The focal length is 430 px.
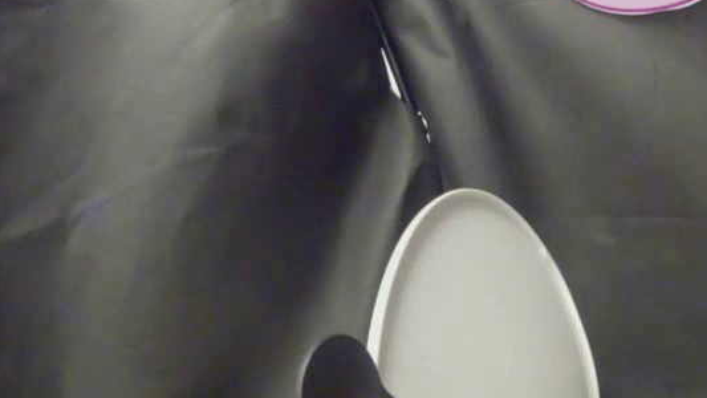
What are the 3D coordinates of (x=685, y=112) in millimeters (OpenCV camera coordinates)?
(444, -140, 430)

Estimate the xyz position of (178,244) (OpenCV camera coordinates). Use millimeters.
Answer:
(-166, 49, 380)

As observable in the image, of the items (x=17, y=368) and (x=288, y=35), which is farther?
(x=288, y=35)

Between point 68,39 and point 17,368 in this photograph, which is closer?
point 17,368

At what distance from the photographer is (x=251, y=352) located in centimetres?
39.4

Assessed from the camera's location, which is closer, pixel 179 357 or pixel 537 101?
pixel 179 357

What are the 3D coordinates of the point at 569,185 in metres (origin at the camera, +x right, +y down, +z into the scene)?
(0.314, -0.026, 0.565)

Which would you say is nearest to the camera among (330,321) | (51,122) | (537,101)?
(51,122)

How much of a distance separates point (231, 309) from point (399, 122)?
36.4cm

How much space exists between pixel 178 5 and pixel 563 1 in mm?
520

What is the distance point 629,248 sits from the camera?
0.522 meters

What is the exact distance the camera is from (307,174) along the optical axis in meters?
0.480

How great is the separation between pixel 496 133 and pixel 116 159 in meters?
0.498

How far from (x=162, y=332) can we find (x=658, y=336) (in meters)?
0.676

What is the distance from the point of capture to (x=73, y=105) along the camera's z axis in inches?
14.02

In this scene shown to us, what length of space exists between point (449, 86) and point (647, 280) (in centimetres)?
44.2

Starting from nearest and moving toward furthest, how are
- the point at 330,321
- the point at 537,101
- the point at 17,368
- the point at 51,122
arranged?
1. the point at 17,368
2. the point at 51,122
3. the point at 330,321
4. the point at 537,101

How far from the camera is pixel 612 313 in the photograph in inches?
21.71

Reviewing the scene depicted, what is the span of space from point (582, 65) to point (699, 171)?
0.779ft

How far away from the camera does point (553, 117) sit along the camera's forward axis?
561mm

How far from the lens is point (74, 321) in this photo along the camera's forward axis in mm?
315

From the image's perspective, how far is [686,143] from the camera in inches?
17.27

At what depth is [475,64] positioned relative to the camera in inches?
23.38
